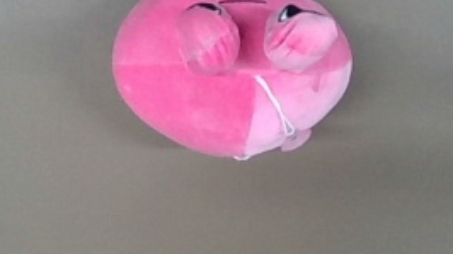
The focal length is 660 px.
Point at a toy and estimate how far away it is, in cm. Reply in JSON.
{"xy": [230, 63], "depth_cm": 42.9}
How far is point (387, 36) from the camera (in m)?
0.61
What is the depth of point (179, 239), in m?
0.63
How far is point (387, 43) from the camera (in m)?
0.61
